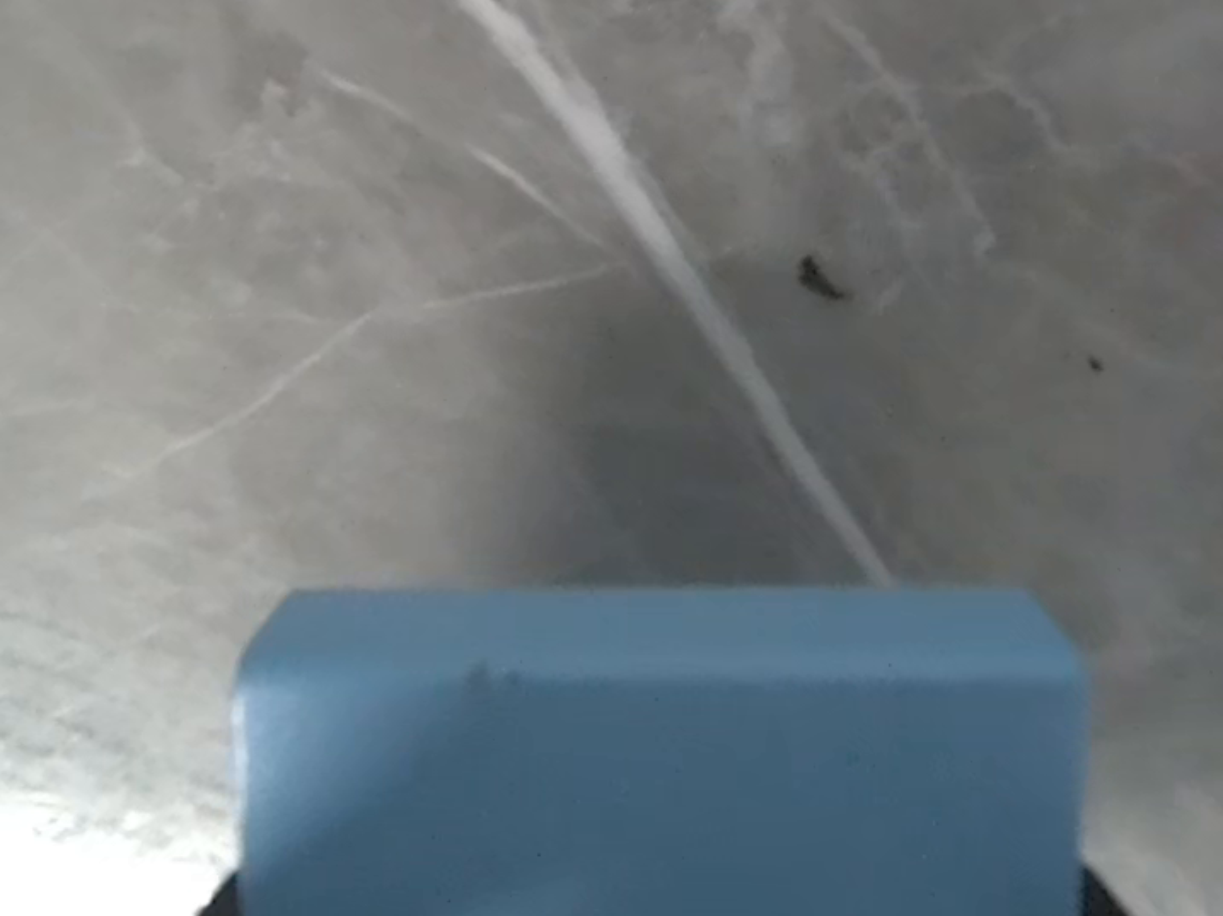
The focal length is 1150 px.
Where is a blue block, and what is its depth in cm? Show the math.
Position in the image: (613, 824)
Edge pixels: (245, 829), (1079, 822)
Size in pixels = sqrt((1079 - 245)^2 + (829 - 822)^2) = 834 px
Real size: about 5.7 cm
Distance from the camera = focal length * real size / size in pixels = 1150 * 5.7 / 834 = 7.9 cm
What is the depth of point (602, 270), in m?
0.12
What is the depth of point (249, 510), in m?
0.12
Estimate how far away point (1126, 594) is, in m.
0.12
